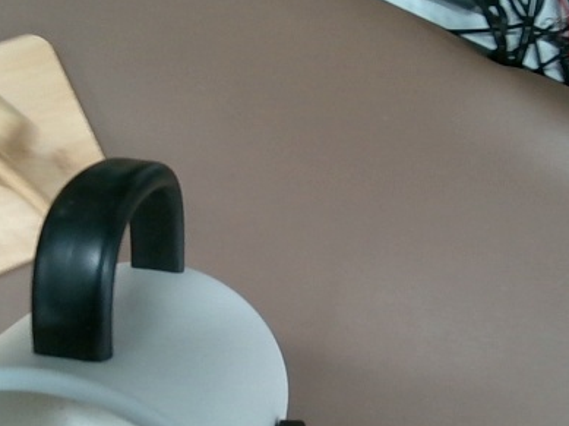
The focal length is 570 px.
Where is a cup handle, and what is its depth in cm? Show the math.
Location: (119, 192)
Edges: (108, 160), (108, 357)
Size in the image = 357 - 160 = 197 px
Real size ≈ 4.4 cm
Depth = focal length * real size / size in the image = 570 * 4.4 / 197 = 12.7 cm
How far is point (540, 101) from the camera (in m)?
0.618
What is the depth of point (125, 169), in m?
0.127
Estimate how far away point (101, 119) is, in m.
0.468
